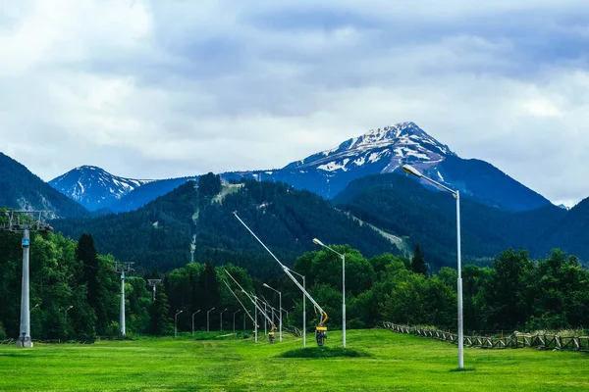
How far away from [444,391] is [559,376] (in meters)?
8.45

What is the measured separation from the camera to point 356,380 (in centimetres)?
3856

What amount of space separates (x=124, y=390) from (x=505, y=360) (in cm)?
2740

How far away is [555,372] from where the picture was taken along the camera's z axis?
40625mm

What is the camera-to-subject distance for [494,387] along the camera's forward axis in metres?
33.5

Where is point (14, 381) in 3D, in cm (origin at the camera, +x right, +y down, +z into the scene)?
(-1189, 789, 3741)

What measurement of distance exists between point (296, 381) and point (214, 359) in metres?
28.4

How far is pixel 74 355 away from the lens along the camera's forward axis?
67562 millimetres

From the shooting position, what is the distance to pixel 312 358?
62.6 meters

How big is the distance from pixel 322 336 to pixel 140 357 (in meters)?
14.7

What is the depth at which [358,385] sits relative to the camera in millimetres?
35688

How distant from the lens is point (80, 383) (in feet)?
122

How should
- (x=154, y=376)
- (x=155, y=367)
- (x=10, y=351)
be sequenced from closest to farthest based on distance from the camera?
(x=154, y=376)
(x=155, y=367)
(x=10, y=351)

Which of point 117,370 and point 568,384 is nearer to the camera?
point 568,384

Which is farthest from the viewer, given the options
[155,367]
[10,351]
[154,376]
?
[10,351]

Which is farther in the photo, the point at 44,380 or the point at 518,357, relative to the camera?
the point at 518,357

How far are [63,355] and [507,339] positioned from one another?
35485 millimetres

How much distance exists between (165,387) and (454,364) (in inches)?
837

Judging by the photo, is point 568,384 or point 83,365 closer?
point 568,384

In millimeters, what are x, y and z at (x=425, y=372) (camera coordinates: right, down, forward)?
(6448, 8718, 43375)

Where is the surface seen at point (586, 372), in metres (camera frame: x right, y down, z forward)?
(13.21, 8.01, 39.88)

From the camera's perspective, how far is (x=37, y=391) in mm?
32719

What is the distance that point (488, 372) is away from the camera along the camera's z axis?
4206 cm
